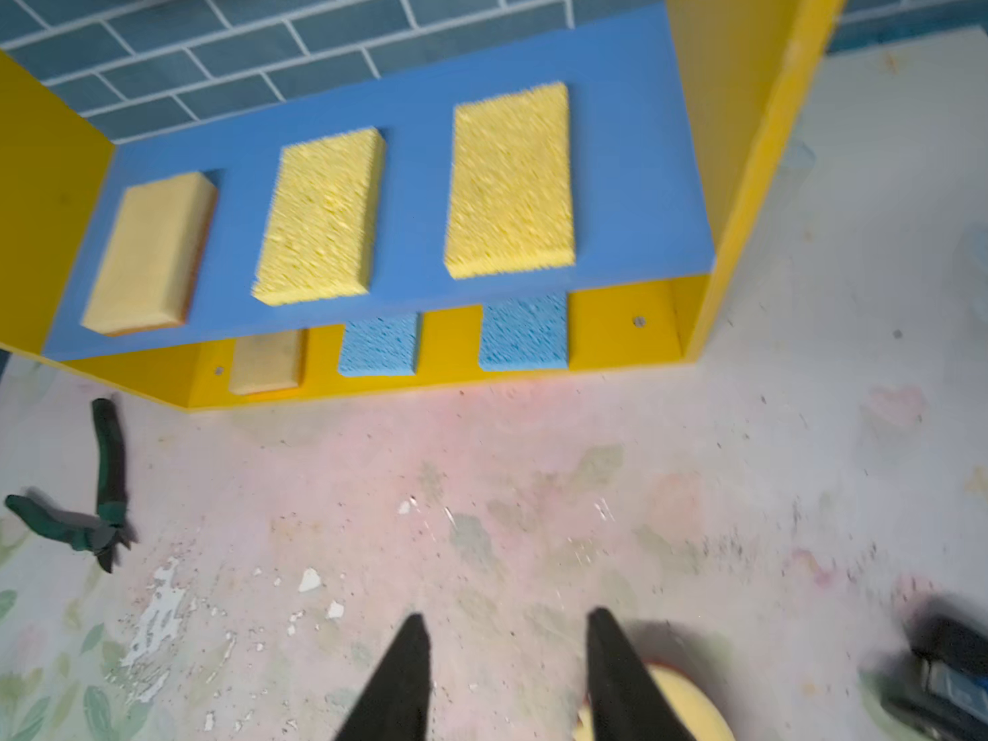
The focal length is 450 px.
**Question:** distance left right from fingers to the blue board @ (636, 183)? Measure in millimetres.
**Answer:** right by 85 millimetres

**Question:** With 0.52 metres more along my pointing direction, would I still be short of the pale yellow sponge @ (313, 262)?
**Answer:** no

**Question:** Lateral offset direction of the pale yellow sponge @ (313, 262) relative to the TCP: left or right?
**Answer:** left

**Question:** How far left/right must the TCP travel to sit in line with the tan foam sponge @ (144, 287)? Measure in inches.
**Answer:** left by 9.8 inches

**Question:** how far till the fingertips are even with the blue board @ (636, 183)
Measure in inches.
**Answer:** 9.2 inches

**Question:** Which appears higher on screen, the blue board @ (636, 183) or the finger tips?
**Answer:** the blue board @ (636, 183)

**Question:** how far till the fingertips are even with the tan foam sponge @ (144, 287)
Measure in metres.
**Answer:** 0.253 metres

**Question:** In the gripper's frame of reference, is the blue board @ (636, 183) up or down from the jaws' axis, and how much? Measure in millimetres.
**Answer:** up by 60 millimetres

